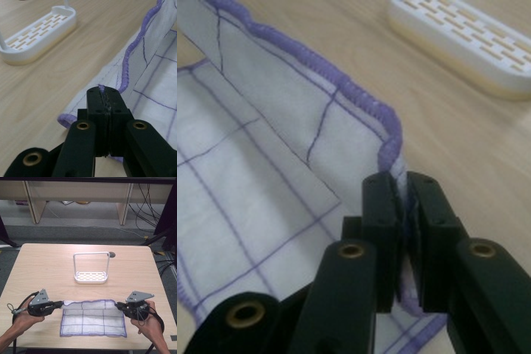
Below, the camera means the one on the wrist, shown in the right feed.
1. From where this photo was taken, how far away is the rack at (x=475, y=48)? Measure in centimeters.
24.7 cm
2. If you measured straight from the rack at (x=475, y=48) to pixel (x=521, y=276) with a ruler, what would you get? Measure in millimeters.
232 mm
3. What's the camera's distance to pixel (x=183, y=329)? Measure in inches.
6.7 in
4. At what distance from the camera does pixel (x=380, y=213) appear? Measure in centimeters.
8.1 cm
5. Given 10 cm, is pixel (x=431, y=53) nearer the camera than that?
no
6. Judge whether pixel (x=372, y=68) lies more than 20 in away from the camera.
no
